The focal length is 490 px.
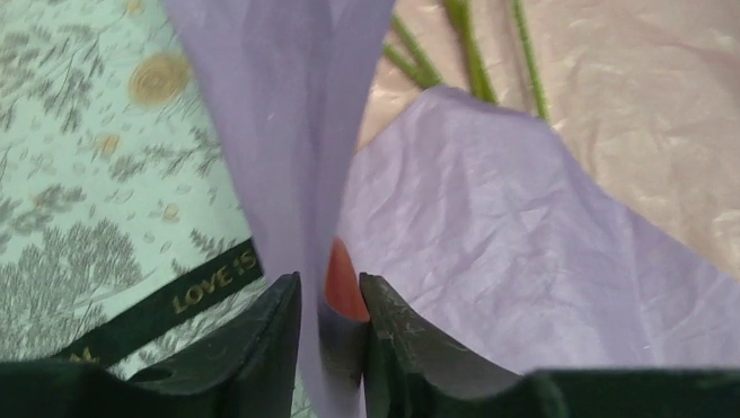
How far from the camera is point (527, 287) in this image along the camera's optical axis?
0.720 ft

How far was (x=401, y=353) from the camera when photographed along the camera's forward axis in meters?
0.083

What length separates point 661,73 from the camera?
0.281m

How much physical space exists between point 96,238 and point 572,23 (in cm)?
30.2

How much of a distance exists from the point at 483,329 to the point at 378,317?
0.412ft

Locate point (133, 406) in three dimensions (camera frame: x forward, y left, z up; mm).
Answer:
(38, 20, -16)

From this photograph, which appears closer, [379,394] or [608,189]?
[379,394]

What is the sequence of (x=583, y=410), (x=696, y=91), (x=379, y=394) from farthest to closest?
(x=696, y=91) → (x=379, y=394) → (x=583, y=410)

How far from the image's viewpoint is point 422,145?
0.791 ft

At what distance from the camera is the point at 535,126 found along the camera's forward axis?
9.41 inches

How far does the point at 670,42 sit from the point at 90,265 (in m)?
0.350

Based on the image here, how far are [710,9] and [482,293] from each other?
0.736ft

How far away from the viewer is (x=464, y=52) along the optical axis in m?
0.289

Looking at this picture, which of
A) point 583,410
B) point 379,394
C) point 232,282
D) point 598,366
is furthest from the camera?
point 232,282

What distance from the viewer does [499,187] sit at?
23.0 cm

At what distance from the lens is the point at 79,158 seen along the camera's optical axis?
0.284 m

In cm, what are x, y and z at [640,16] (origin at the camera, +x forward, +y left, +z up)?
(29.6, -15.6, 11.2)

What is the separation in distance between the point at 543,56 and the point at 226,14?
18.3 centimetres

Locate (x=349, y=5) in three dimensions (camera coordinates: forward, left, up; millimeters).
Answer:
(248, 11, 103)

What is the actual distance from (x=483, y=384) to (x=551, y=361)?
16.0 cm

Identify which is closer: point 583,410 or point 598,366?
point 583,410

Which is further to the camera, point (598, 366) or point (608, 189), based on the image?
point (608, 189)

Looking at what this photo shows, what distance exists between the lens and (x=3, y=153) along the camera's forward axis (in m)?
0.288
